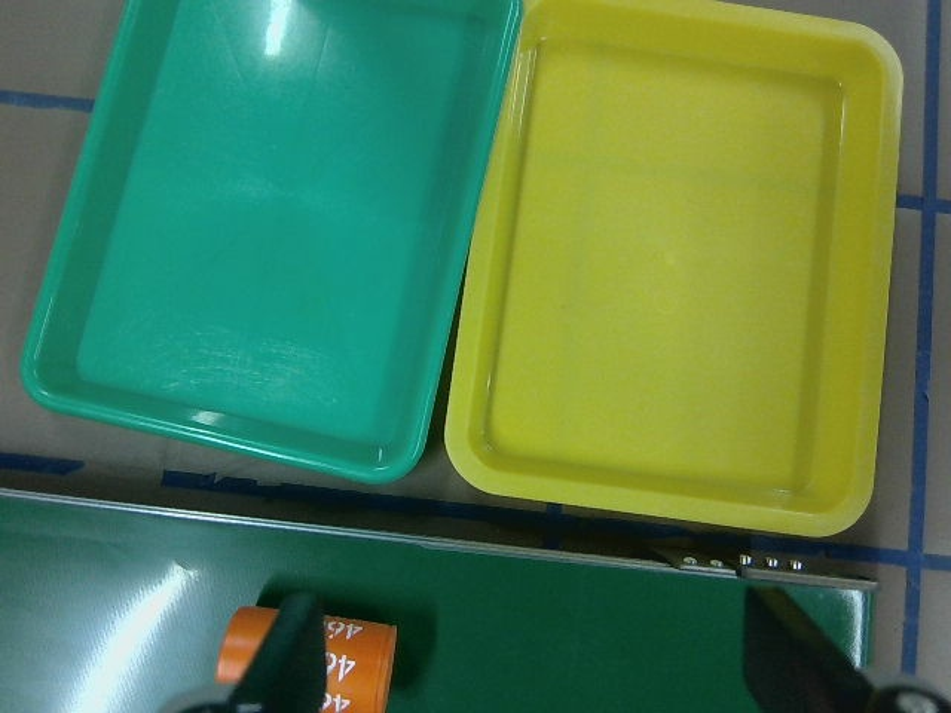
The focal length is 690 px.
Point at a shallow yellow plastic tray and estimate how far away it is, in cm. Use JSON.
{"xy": [672, 330], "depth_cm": 44.9}
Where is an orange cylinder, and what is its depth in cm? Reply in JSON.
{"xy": [361, 646], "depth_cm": 33.7}
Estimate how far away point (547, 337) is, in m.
0.446
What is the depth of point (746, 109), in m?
0.464
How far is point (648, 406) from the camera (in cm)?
44.4
